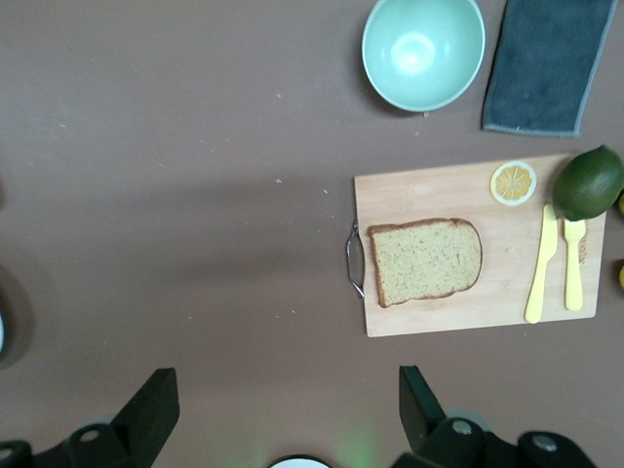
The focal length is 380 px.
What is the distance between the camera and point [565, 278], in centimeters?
In this image, the depth of point [565, 278] is roughly 52.3 cm.
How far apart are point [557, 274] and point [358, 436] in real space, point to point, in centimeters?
The distance of point [557, 274] from point [358, 436] is about 39.4 cm.
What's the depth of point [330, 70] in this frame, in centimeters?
The distance from the camera to point [330, 70] is 46.3 cm.
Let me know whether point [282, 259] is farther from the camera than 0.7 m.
no
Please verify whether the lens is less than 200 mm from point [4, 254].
no
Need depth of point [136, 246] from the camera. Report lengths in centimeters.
The range from the camera to point [136, 246] is 53.3 cm.
